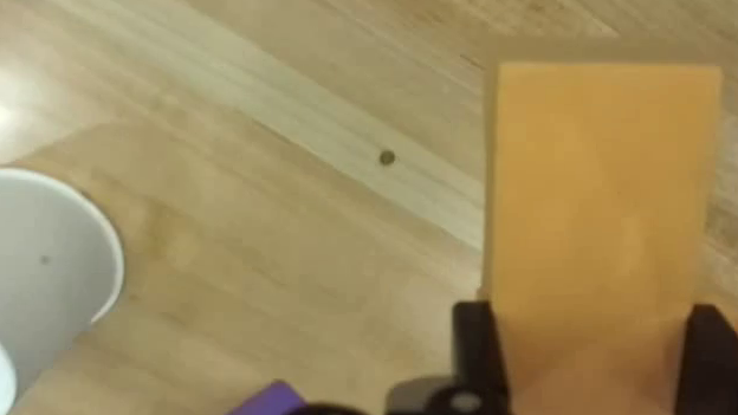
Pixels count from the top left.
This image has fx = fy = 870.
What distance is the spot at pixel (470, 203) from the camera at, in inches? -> 14.3 inches.
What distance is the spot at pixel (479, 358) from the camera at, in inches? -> 5.5 inches.
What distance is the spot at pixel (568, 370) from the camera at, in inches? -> 5.8 inches.
